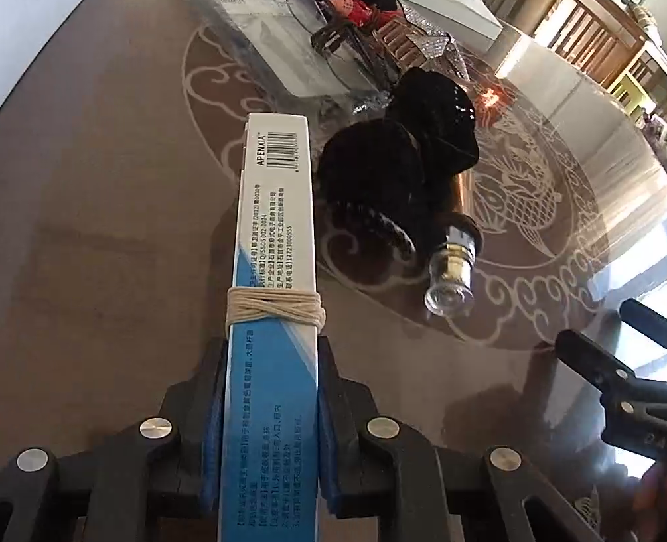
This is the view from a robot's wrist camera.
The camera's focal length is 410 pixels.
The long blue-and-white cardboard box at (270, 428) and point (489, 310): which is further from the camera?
point (489, 310)
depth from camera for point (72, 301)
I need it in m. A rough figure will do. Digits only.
0.12
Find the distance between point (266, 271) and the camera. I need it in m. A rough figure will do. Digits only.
0.11
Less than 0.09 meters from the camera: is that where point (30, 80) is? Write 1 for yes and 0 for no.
0
